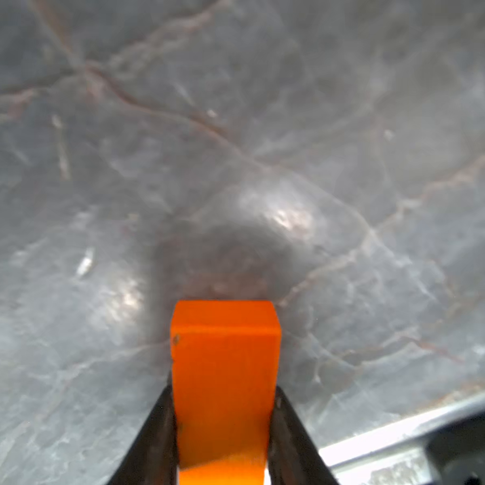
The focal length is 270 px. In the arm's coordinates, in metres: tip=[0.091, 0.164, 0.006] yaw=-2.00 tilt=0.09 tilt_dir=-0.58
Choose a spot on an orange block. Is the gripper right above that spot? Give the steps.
Orange block: pixel (225, 357)
Going straight down, the gripper lands at: (230, 398)
Gap right in the picture ≈ -0.001 m
Gap up in the picture ≈ 0.029 m
Picture right, in the arm's axes = (cos(yaw), sin(yaw)) = (cos(-2.00), sin(-2.00)) = (-0.416, -0.909)
Picture up, in the arm's axes = (-sin(yaw), cos(yaw)) = (0.909, -0.416)
Move = gap right * picture right + gap up * picture up = -0.001 * (-0.416, -0.909) + 0.029 * (0.909, -0.416) = (0.027, -0.011) m
Target = tip + move = (0.091, 0.164) + (0.027, -0.011) = (0.118, 0.153) m
Distance to move = sqrt(0.027^2 + (-0.011)^2) = 0.029 m
Lined up (within 0.02 m)? 0.029 >= 0.02, so no
